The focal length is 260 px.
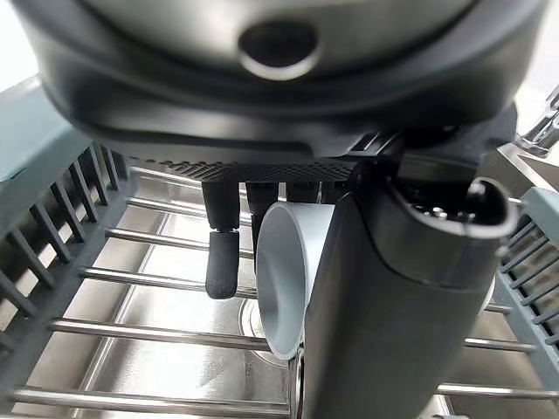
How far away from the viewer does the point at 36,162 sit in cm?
10.5

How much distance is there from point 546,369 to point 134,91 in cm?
30.9

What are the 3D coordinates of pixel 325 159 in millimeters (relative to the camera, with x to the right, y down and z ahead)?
(9, -15, 68)

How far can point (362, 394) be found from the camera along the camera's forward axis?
74 millimetres

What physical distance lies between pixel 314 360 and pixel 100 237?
0.154 m

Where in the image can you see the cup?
(293, 279)

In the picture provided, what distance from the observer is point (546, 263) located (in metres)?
0.219

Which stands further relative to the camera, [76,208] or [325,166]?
[76,208]

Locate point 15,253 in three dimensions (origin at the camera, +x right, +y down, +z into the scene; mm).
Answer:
(-116, 14, 110)

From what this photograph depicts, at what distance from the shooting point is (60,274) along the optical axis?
139mm

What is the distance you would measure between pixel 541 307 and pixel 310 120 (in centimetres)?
28.1

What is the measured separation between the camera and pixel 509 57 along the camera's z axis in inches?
1.78

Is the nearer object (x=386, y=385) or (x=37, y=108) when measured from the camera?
(x=386, y=385)

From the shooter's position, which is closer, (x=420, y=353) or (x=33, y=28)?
(x=33, y=28)

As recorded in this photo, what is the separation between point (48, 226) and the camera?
0.412 feet

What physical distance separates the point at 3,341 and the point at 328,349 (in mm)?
137

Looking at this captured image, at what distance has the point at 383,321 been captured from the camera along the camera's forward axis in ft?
0.203

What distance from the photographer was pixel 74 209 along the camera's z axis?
146 mm
